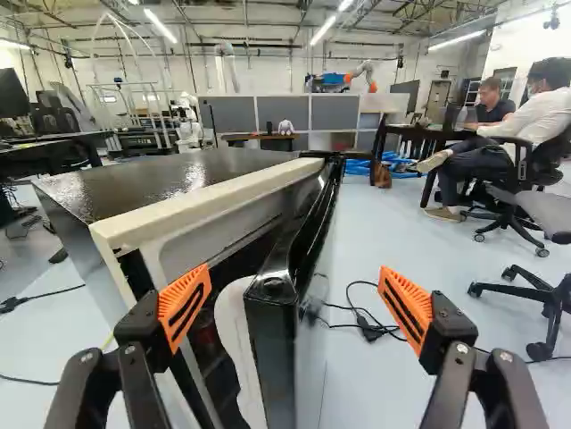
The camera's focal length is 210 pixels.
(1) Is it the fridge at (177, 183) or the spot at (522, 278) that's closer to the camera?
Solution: The fridge at (177, 183)
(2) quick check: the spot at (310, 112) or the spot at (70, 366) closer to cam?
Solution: The spot at (70, 366)
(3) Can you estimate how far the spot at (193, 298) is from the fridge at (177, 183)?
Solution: Around 23.5 cm
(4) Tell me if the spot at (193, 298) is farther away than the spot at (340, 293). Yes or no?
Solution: No
